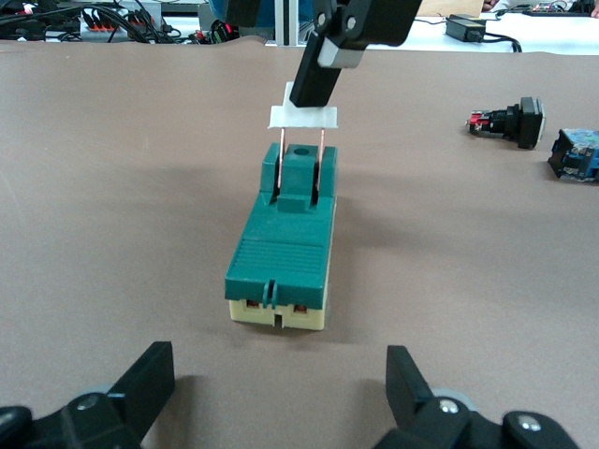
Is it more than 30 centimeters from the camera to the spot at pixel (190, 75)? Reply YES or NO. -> YES
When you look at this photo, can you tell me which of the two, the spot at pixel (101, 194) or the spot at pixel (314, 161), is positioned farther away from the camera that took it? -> From the camera's viewpoint, the farther of the spot at pixel (101, 194) and the spot at pixel (314, 161) is the spot at pixel (101, 194).
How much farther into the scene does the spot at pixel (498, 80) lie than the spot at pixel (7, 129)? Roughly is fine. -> The spot at pixel (498, 80) sits deeper in the scene than the spot at pixel (7, 129), by 15 centimeters.
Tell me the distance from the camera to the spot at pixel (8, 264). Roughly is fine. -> The camera sees the spot at pixel (8, 264) at a depth of 20 centimeters.
